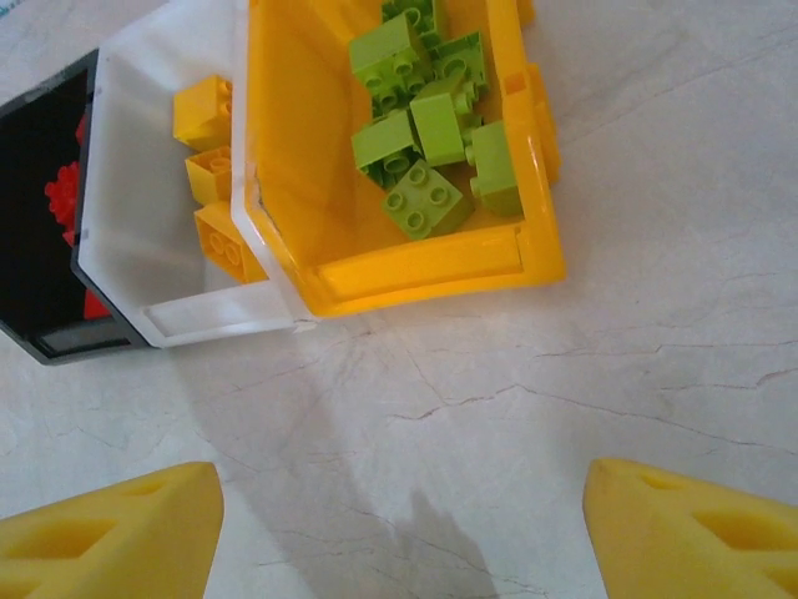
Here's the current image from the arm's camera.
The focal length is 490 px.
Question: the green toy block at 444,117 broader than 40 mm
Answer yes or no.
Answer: No.

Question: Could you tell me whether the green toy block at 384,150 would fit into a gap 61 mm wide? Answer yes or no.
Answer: Yes.

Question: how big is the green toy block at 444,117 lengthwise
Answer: 40 mm.

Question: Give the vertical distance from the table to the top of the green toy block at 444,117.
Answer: 47 mm.

